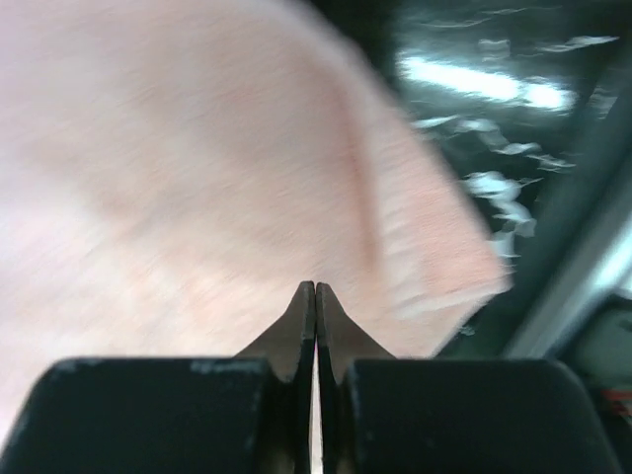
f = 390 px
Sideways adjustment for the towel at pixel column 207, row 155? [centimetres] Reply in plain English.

The arm's lateral step to align the jaws with the towel is 4.9 centimetres left.

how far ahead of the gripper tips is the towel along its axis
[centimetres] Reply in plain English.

Moving straight along its axis, the tool tip reaches the level of the towel after 6.3 centimetres.

